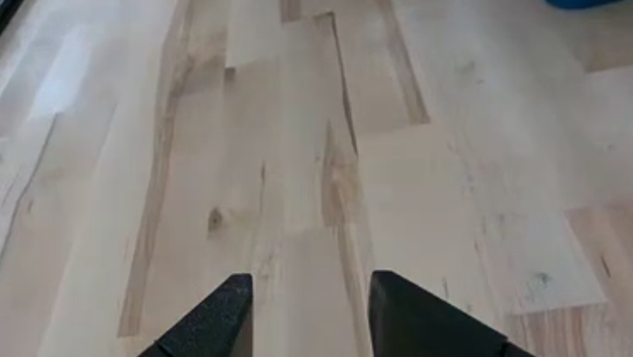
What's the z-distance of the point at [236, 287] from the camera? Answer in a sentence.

In camera coordinates, the point at [236, 287] has a depth of 3.8 inches.

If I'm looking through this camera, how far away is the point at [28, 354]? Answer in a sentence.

The camera's distance to the point at [28, 354] comes out to 10.7 inches.

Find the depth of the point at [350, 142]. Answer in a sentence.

Relative to the camera, the point at [350, 142] sits at a depth of 13.0 inches.

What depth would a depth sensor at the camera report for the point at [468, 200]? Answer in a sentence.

The point at [468, 200] sits 11.1 inches from the camera.

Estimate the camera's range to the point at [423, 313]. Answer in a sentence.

By my estimate, the point at [423, 313] is 3.4 inches from the camera.

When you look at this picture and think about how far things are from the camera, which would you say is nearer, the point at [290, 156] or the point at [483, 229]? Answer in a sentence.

In the comparison between the point at [290, 156] and the point at [483, 229], the closer to the camera is the point at [483, 229].

